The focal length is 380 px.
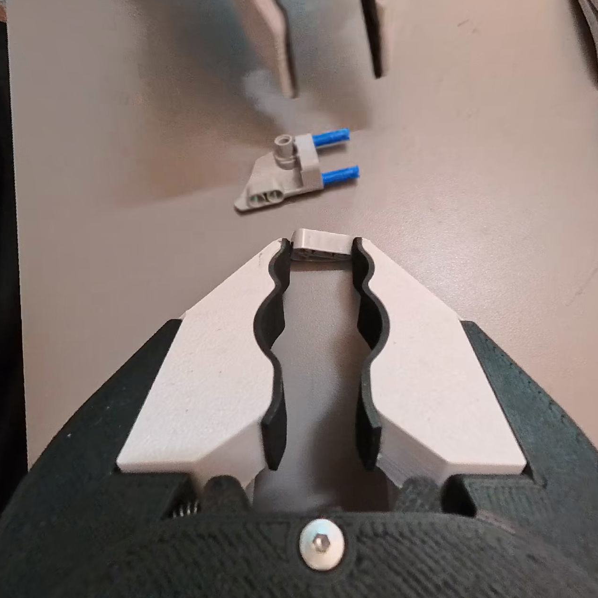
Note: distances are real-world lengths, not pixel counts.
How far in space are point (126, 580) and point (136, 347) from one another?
0.115 meters

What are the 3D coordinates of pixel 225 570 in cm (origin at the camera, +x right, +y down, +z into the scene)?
(-0.9, 3.3, 5.0)

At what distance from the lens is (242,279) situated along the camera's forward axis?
0.109 m

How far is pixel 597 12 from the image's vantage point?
0.156 m

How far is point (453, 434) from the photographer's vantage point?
6.8 cm

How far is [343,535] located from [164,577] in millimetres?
23

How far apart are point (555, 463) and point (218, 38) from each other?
217mm

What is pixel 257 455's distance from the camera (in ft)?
0.243

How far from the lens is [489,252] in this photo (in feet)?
0.480

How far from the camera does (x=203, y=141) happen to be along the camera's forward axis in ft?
0.571

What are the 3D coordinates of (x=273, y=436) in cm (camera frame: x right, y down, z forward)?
(-0.5, 2.6, 7.6)

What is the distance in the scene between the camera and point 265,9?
0.122m

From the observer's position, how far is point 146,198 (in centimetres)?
17.1

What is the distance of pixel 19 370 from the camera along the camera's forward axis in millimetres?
200

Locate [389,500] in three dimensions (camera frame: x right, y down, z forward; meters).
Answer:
(0.031, 0.068, 0.132)
